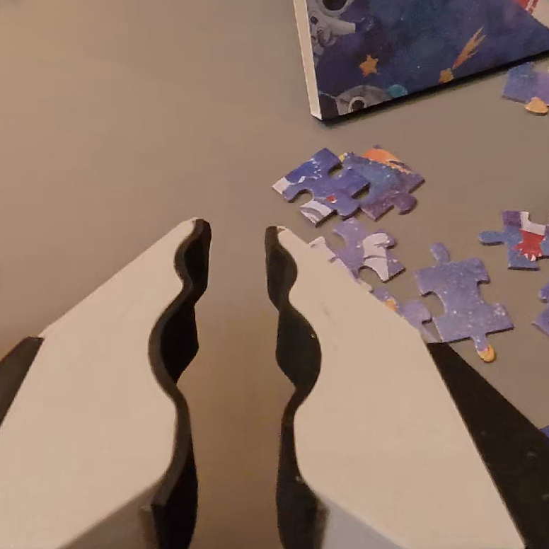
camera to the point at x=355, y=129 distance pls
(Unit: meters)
0.263 meters

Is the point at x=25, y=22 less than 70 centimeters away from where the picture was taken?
yes

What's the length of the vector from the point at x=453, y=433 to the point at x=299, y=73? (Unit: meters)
0.235 meters

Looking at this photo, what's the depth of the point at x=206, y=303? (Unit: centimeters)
21.7 centimeters

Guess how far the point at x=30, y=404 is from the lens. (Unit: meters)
0.081 meters

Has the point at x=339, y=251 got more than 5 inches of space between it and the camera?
yes

